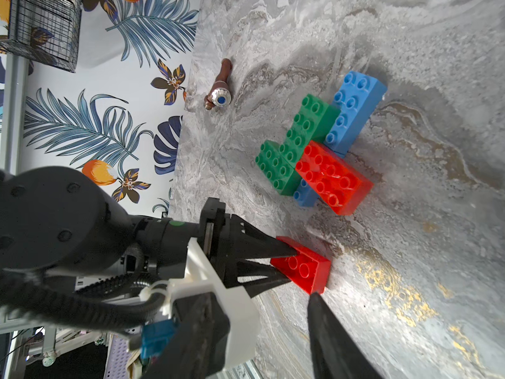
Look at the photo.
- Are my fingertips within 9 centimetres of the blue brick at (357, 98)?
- no
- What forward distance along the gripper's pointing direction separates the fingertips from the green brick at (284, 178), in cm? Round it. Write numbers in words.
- fourteen centimetres
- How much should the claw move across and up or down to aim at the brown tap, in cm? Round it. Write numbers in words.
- left by nine centimetres; up by five centimetres
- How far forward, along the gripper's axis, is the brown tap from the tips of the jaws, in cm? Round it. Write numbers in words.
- thirty-seven centimetres
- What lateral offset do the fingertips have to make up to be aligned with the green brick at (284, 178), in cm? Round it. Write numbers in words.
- right by two centimetres
